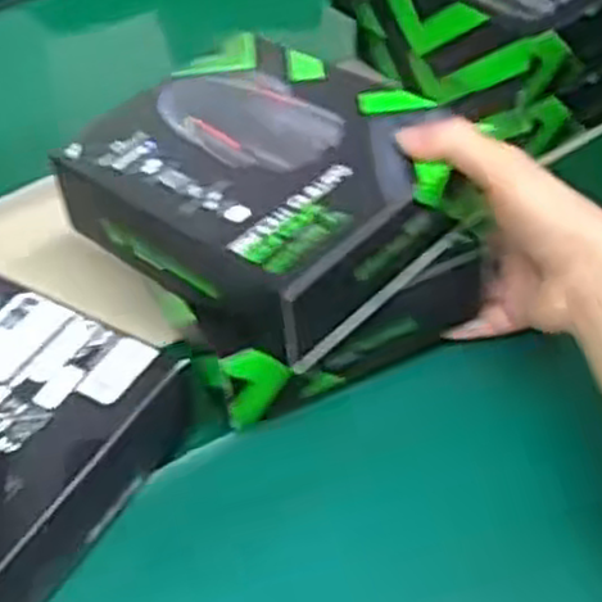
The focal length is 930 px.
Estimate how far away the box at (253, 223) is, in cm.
50.8
